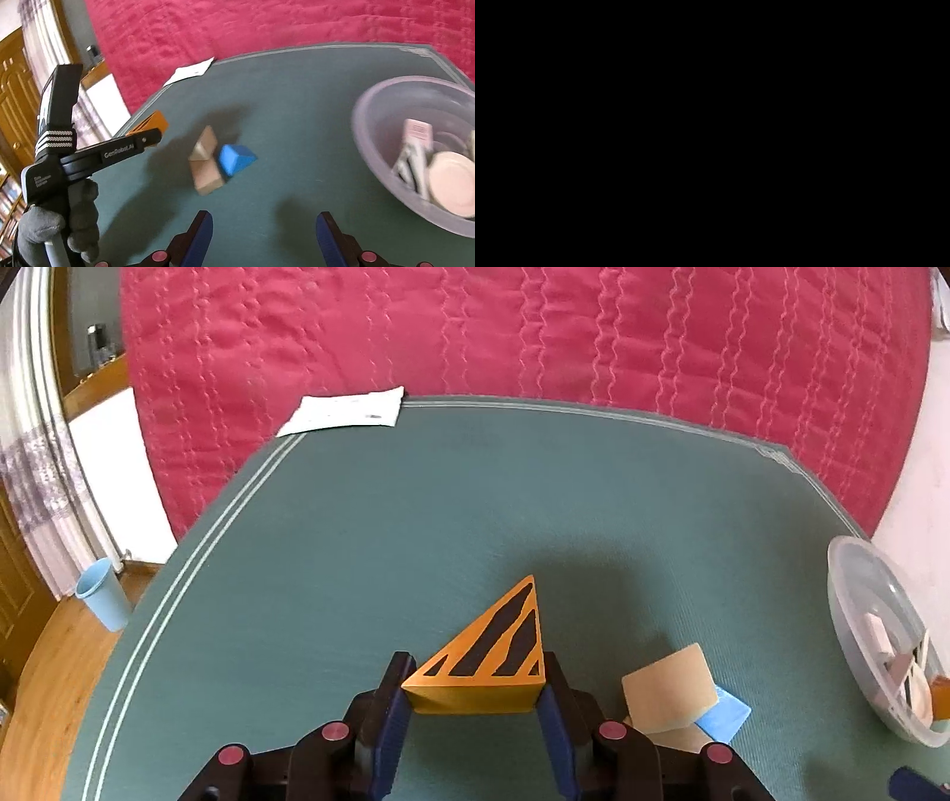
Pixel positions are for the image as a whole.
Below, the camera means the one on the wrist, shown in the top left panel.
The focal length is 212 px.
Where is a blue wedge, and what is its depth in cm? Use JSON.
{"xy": [235, 159], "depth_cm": 21.5}
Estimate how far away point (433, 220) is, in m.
0.098
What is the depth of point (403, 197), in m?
0.118
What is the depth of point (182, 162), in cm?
26.5
